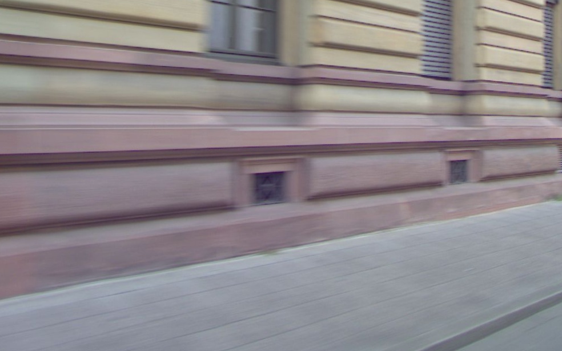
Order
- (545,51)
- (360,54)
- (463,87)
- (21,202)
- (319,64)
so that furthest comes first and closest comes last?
1. (545,51)
2. (463,87)
3. (360,54)
4. (319,64)
5. (21,202)

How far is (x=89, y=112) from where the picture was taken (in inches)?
187

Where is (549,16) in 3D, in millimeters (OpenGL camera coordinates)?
(5087, 2876, -10182)

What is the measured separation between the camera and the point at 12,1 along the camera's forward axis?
4379mm

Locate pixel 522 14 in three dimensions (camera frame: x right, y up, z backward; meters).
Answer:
(3.93, 2.51, -8.77)

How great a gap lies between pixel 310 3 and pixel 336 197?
2131mm

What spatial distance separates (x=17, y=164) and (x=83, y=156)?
475 mm

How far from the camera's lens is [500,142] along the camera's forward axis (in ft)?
27.6

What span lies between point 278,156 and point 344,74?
50.7 inches

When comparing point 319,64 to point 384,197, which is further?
point 384,197

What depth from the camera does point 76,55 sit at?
15.1ft

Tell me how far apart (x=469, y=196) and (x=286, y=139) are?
10.7 feet

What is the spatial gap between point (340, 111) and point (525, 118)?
4.01 metres

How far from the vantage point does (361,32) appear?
21.5 ft

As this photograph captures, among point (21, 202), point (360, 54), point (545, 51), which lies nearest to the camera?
point (21, 202)

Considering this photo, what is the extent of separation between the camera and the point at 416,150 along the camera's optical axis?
7.17 m

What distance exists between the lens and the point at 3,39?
4265 mm

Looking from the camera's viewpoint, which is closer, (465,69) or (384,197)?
(384,197)

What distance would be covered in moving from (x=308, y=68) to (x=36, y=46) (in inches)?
112

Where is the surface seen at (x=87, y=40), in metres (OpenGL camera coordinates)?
(-1.61, 1.09, -4.79)

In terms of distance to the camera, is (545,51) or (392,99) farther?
(545,51)

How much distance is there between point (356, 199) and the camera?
6535mm

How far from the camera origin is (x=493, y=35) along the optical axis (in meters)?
8.30
